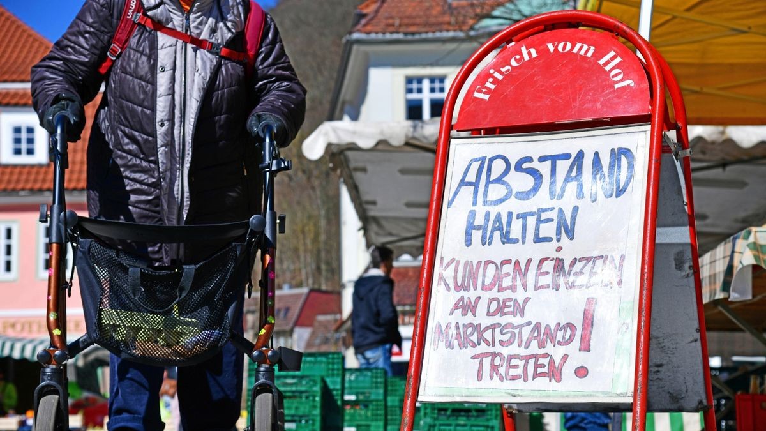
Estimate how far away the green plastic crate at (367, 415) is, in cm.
842.2
